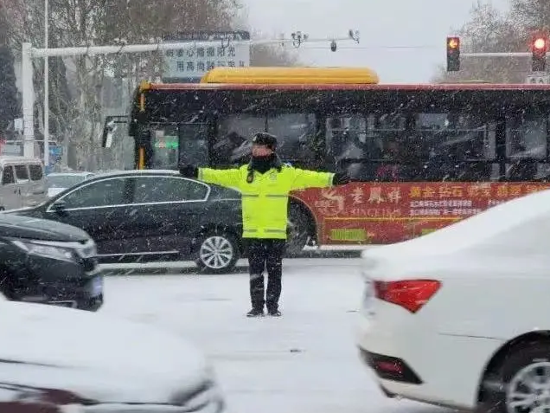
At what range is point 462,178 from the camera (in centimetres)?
2028

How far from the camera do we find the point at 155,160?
20.4 meters

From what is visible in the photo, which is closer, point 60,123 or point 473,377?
point 473,377

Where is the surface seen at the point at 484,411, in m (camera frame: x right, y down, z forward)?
(1.13, 1.11, 6.42)

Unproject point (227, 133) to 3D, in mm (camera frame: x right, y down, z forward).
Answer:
(-821, -1266, 20364)

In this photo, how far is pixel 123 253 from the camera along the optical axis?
16476mm

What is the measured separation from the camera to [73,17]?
52398mm

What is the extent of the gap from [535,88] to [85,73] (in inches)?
1447

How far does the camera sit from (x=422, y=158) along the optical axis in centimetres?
2025

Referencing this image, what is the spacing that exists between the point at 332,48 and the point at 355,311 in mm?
30304

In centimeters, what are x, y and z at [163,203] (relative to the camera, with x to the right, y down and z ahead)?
(-160, -4, 1665)

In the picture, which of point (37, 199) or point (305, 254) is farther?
point (37, 199)

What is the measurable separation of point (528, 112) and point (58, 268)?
1257 cm

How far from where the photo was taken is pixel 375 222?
19948mm

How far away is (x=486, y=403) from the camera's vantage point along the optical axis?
632 centimetres

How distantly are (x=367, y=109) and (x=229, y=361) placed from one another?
11708mm

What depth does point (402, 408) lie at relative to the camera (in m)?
7.63

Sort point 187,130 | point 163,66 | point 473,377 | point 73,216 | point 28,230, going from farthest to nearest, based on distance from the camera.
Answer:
point 163,66 → point 187,130 → point 73,216 → point 28,230 → point 473,377

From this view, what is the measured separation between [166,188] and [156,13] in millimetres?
37922

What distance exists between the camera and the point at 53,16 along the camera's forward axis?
2091 inches

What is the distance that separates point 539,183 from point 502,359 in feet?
47.4

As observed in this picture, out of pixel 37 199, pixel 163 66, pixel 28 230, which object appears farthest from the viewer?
pixel 163 66

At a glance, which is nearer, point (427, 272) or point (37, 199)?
point (427, 272)
